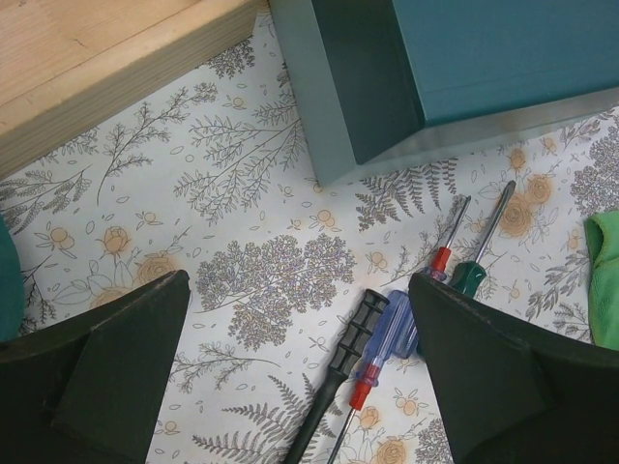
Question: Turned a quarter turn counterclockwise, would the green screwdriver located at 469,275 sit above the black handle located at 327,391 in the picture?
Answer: yes

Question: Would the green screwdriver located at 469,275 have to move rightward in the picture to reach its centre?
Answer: no

